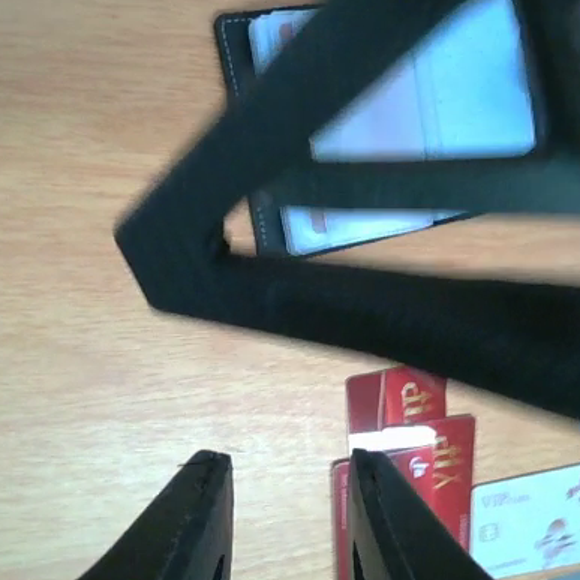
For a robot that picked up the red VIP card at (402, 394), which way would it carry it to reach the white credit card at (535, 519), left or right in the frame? Right.
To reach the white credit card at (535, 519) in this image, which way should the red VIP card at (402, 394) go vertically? Down.
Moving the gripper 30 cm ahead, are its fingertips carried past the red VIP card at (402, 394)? Yes.
